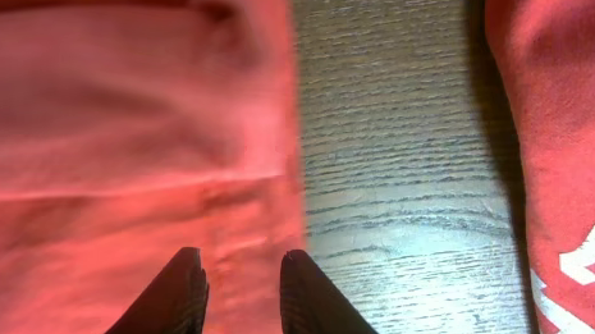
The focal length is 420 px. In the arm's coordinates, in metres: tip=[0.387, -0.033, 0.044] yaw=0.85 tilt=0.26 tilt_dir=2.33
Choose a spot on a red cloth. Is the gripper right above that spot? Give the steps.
Red cloth: pixel (570, 5)
Where the gripper would land: (237, 192)
Error right in the image ≈ 0.098 m
Error up in the image ≈ 0.064 m
Image right, in the arm's axes = (cos(yaw), sin(yaw)) = (cos(0.85), sin(0.85)) = (0.660, 0.751)
Image up, in the arm's axes = (-sin(yaw), cos(yaw)) = (-0.751, 0.660)
Move = error right × image right + error up × image up = 0.098 × (0.660, 0.751) + 0.064 × (-0.751, 0.660) = (0.017, 0.116) m
Target = tip + move = (0.387, -0.033) + (0.017, 0.116) = (0.404, 0.083) m
Distance to move = √(0.017² + 0.116²) = 0.117 m
Lined up (within 0.02 m)? 0.117 ≥ 0.02, so no
